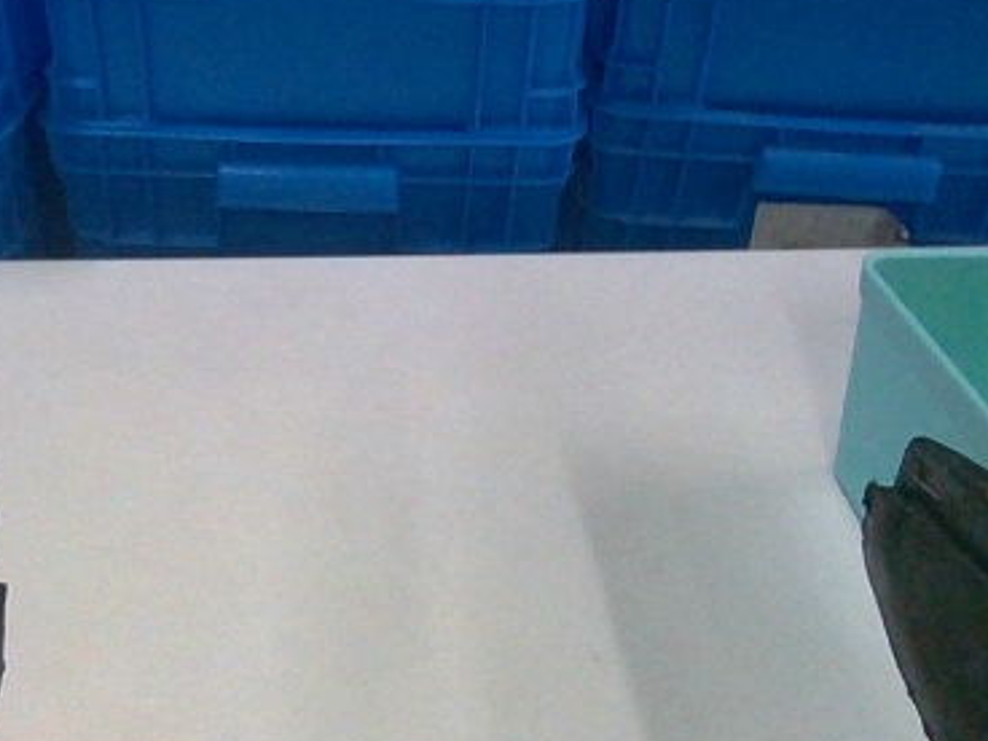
the blue box seen at (930, 347) from gripper fingertips: 32.0 centimeters
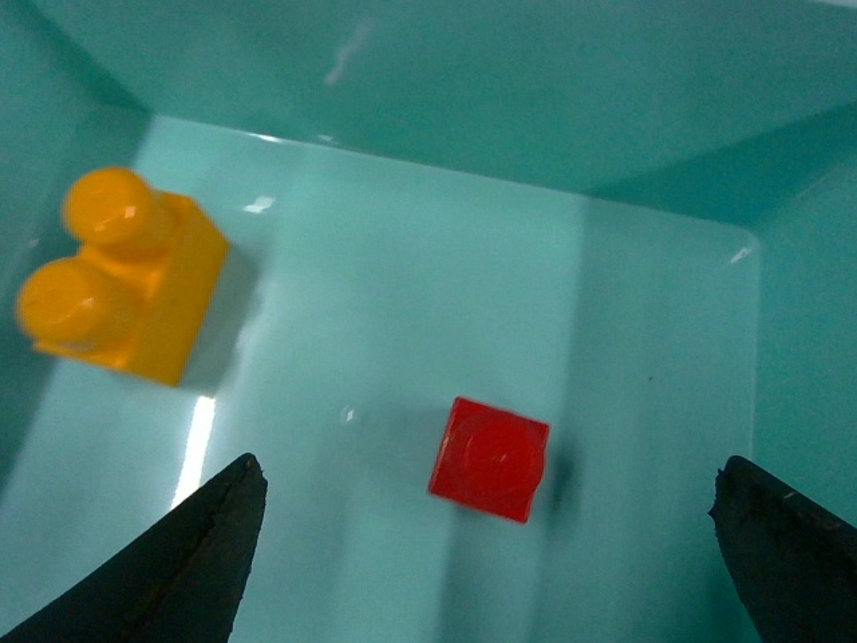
the red block from gripper fingertips: 4.2 centimeters
